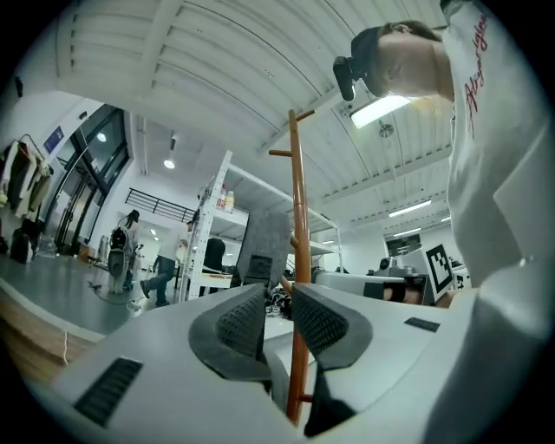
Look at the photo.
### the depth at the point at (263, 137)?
1.74 metres

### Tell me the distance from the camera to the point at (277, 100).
1.24 metres

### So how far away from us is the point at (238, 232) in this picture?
1.16 metres

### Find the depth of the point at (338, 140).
1.70 metres

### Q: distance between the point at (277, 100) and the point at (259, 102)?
0.22 metres

